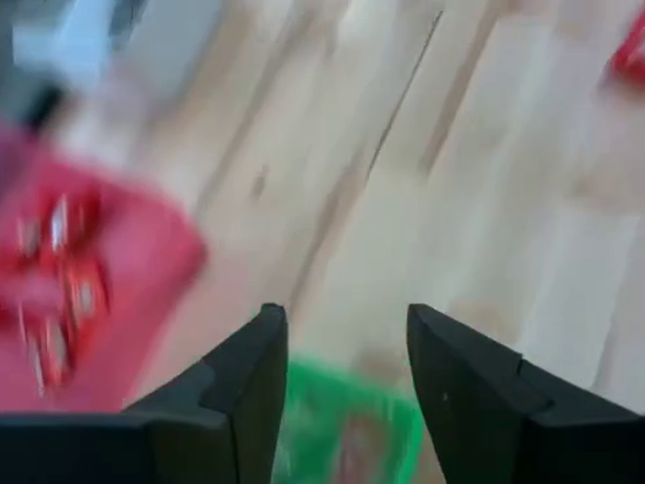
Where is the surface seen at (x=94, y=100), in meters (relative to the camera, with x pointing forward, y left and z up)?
(0.431, 0.230, 0.143)

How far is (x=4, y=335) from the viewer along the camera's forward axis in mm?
362

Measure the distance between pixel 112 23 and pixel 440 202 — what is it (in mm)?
402

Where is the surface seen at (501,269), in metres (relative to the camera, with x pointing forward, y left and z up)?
(0.281, -0.114, -0.018)

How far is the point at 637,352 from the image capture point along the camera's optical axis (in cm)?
24.6

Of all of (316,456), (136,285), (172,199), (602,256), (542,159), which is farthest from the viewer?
(172,199)

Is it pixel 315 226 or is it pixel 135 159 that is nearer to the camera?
pixel 315 226

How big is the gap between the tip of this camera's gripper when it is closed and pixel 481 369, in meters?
0.043

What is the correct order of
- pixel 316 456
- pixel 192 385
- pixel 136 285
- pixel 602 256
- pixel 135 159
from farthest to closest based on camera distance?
1. pixel 135 159
2. pixel 136 285
3. pixel 602 256
4. pixel 316 456
5. pixel 192 385

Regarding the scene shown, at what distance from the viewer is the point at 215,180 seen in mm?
367

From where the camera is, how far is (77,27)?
43.1 cm

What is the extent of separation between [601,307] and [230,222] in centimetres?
26.0

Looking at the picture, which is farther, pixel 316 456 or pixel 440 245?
pixel 440 245

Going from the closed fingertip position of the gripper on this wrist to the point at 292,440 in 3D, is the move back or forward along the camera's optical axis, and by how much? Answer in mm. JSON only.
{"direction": "forward", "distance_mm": 138}

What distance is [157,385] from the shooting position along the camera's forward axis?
313mm

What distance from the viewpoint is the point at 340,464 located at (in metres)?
0.238

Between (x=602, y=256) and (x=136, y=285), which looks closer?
(x=602, y=256)

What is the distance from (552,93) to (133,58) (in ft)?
1.069

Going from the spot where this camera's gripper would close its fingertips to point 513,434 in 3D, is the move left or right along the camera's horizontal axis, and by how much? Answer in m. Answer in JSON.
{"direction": "right", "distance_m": 0.020}

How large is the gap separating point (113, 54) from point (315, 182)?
0.189 metres

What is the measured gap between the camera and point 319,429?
246mm

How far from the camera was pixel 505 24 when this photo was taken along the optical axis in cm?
34.8

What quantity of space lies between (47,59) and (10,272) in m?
0.191

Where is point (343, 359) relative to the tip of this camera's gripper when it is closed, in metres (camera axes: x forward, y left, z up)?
(0.176, -0.007, -0.057)

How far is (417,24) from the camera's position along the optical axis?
372 mm

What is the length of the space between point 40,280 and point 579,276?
41.3 centimetres

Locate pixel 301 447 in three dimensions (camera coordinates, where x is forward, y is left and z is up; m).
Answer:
(0.245, 0.012, -0.116)
